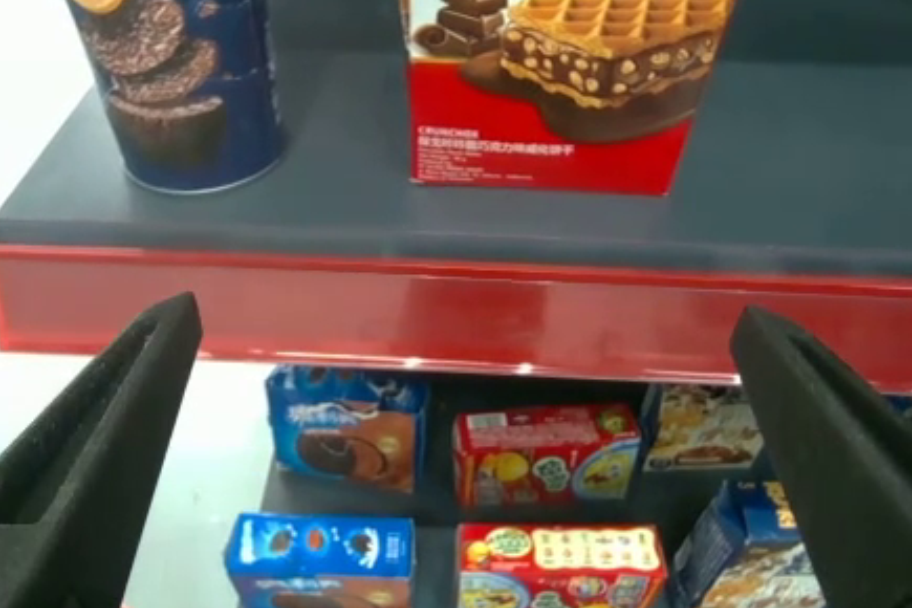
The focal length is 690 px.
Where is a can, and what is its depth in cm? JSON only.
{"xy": [175, 36], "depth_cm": 22.3}
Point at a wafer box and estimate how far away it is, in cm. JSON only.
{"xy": [562, 61], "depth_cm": 22.3}
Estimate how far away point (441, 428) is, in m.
0.64
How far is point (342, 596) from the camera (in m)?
0.52
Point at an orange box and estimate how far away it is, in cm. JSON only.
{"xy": [581, 573], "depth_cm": 49.6}
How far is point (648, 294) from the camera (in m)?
0.24
